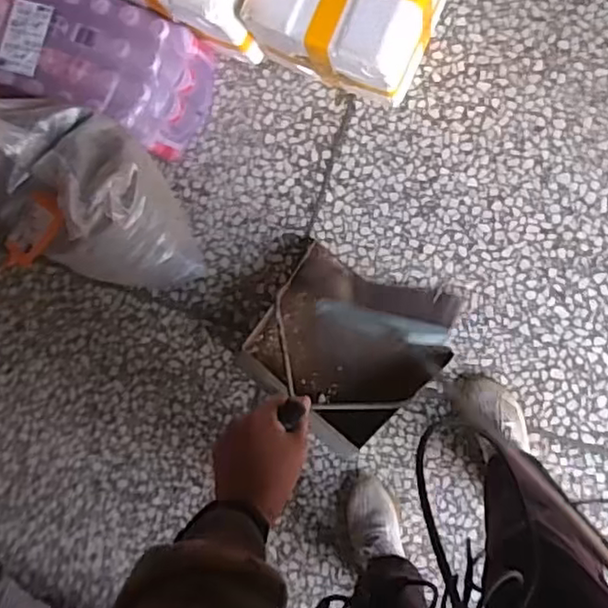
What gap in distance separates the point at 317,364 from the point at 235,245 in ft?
0.935

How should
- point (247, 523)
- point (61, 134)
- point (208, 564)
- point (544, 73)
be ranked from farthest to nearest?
point (544, 73) → point (61, 134) → point (247, 523) → point (208, 564)

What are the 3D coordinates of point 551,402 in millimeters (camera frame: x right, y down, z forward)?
(460, 179, 1186)

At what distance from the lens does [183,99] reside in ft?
3.748

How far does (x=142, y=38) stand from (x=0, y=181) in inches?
12.96

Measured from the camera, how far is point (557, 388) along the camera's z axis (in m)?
1.183

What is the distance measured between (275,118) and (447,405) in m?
0.651

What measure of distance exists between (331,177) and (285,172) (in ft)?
0.304

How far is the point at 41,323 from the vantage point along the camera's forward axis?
4.511ft

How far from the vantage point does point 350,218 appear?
1.235 metres

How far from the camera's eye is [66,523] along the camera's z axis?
4.553 feet

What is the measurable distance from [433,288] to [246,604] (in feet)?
2.709

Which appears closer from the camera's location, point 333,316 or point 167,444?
point 333,316

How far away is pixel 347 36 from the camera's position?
938 millimetres

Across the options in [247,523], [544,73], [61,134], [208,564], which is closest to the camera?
[208,564]

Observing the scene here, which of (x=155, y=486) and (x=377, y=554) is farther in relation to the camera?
(x=155, y=486)

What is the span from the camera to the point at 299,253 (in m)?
1.237

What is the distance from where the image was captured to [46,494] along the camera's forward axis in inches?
54.76

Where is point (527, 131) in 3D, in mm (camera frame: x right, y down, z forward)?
(426, -328, 1155)

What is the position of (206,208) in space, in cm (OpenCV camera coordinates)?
(-19.3, -19.6, 127.7)

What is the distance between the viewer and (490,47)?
3.788ft

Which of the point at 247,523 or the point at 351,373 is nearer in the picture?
the point at 247,523

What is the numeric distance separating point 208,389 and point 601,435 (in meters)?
0.744
